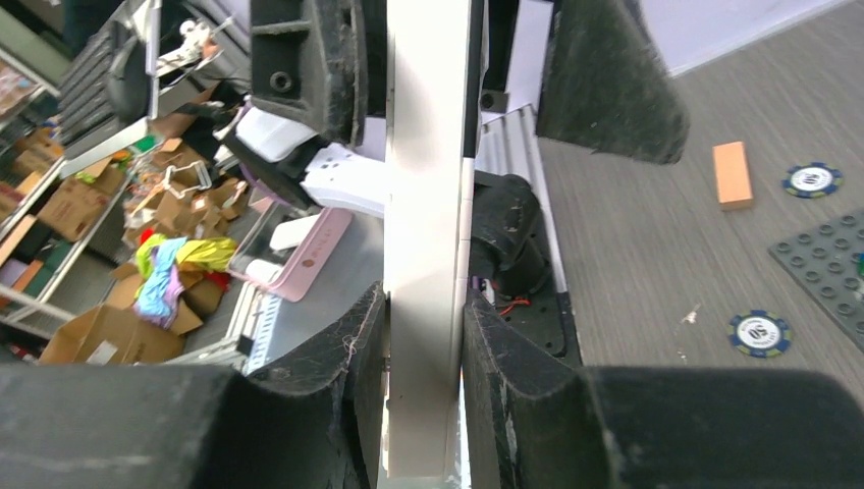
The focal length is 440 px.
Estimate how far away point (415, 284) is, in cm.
12.3
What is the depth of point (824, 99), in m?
0.430
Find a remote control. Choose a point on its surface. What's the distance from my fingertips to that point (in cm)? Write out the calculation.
Where the fingertips would meet: at (425, 295), depth ≈ 14.9 cm
Remote control: at (428, 183), depth ≈ 11.5 cm
Forward = object depth - fingertip depth = 11.5 - 14.9 = -3.4 cm
Right of the fingertips ≈ 0.1 cm
Down from the fingertips ≈ -3.3 cm
Distance = sqrt(forward^2 + right^2 + down^2) = sqrt((-3.4)^2 + 0.1^2 + (-3.3)^2) = 4.7 cm
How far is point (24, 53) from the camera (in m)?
3.361
